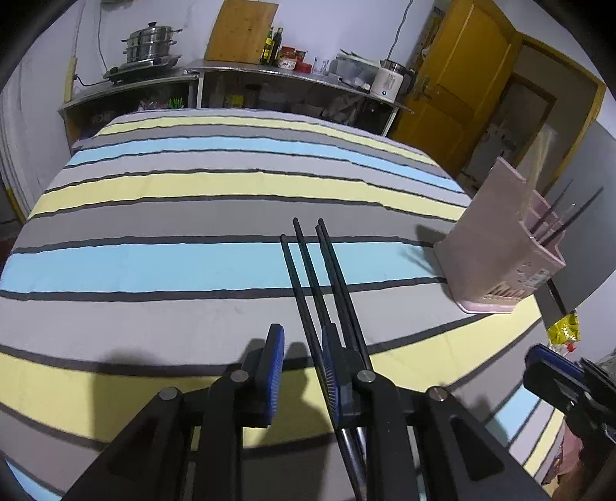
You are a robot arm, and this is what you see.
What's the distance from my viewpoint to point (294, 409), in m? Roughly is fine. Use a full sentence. The depth of point (294, 409) is 0.12 m.
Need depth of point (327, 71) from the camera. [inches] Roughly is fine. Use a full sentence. Point (327, 71) appears at a camera distance of 43 in.
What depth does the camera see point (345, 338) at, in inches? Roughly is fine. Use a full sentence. Seen from the camera, point (345, 338) lies at a depth of 6 in.
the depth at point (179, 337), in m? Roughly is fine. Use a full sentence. The depth of point (179, 337) is 0.13 m.
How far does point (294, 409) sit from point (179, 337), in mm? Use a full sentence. A straight line from point (179, 337) to point (294, 409) would be 83 mm long.
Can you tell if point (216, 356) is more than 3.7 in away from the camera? yes
